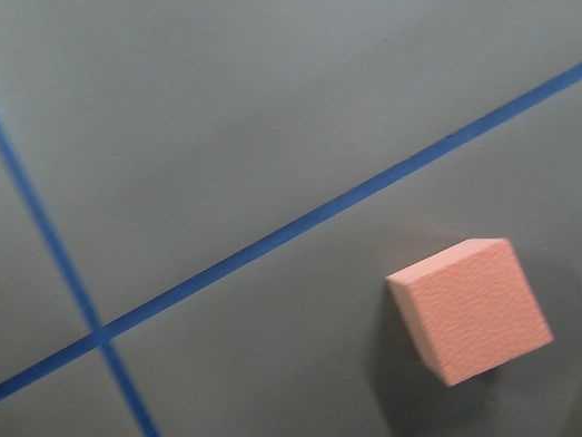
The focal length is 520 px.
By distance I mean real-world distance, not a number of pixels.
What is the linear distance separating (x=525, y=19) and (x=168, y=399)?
0.344 meters

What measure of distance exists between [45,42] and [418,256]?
0.291 meters

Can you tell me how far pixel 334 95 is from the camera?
34.6 cm

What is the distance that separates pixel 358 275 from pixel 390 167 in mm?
74

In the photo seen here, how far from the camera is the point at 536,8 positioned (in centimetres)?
34.7

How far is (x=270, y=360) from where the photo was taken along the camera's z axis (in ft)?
1.110

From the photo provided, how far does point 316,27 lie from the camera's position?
1.144ft

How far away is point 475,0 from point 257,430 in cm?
31.8

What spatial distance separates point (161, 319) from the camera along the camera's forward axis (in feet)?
1.119

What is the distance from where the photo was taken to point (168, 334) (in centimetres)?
34.0

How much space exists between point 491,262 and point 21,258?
0.971 ft

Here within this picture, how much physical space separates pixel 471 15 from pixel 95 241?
0.292 m

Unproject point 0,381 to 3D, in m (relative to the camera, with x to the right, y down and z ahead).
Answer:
(-0.195, 0.109, 0.341)

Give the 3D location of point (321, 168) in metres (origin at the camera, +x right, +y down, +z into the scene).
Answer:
(0.020, -0.033, 0.344)

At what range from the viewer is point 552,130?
34.2cm

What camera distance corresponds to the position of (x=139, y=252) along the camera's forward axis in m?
0.344

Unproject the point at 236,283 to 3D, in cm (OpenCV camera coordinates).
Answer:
(-3.6, 4.3, 34.1)

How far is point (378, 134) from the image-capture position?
1.130 feet
